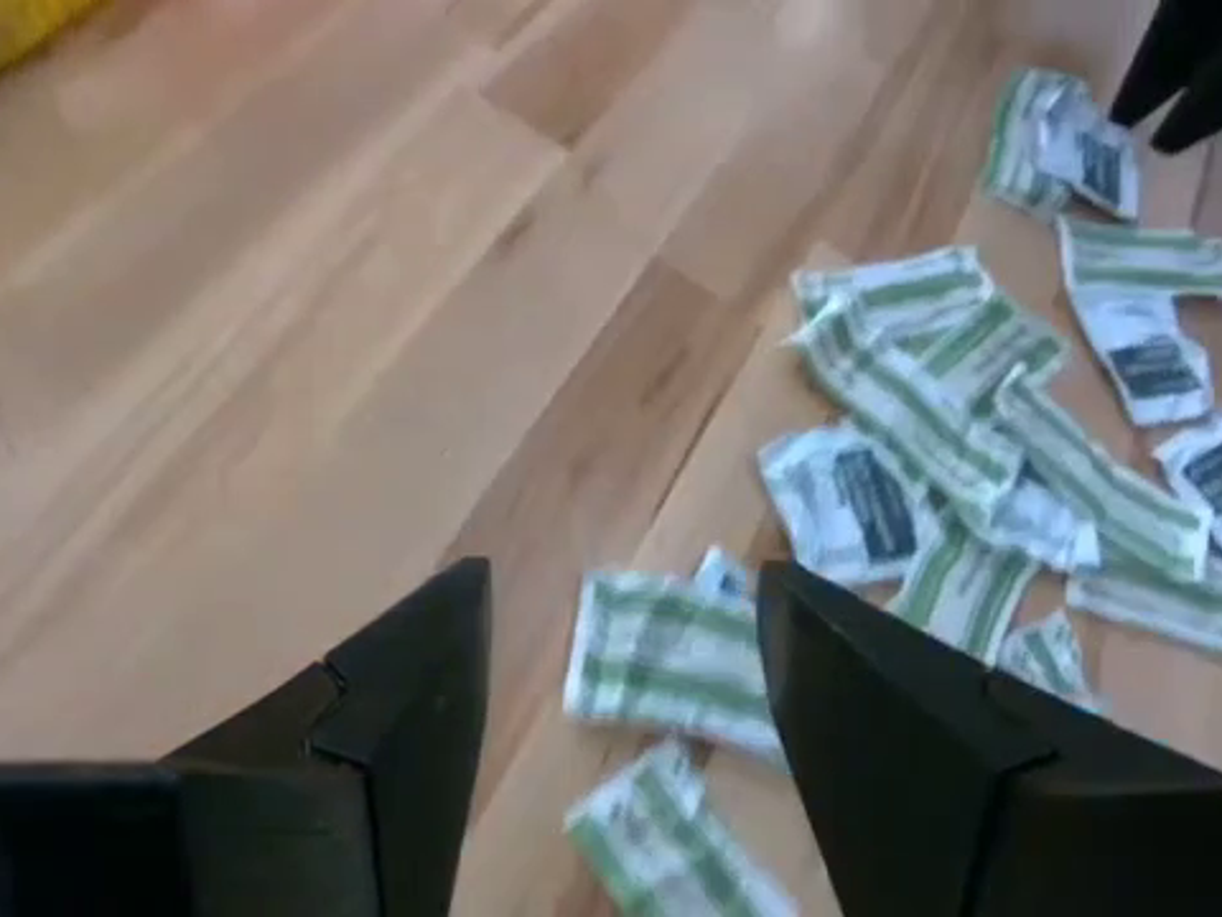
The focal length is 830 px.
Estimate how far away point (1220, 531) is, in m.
0.281
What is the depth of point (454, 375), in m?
0.240
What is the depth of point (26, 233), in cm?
22.7
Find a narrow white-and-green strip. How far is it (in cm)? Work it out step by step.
Position in the image: (1149, 523)
Opposite edges: (995, 406), (1202, 562)
Span in pixels = √((1202 - 995)² + (562 - 406)²) = 259 px
True span ≈ 8.6 cm
Depth = focal length × true span / span in pixels = 830 × 8.6 / 259 = 27.6 cm
